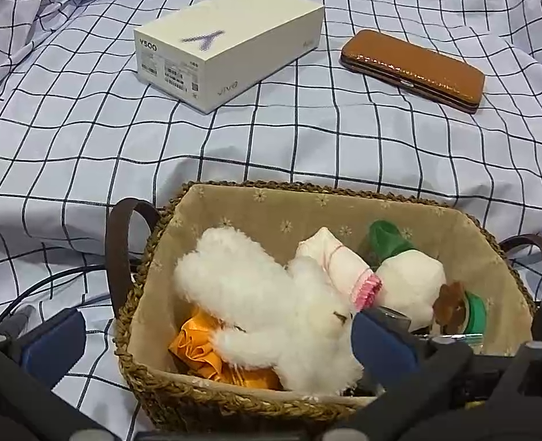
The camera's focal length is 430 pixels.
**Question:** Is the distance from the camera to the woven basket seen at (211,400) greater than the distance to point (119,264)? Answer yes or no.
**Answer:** No.

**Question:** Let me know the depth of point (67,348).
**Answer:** Roughly 11.7 cm from the viewpoint.

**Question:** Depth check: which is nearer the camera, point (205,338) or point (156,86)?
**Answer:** Point (205,338) is the nearer one.

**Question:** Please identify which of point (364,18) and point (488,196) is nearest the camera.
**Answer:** That would be point (488,196).

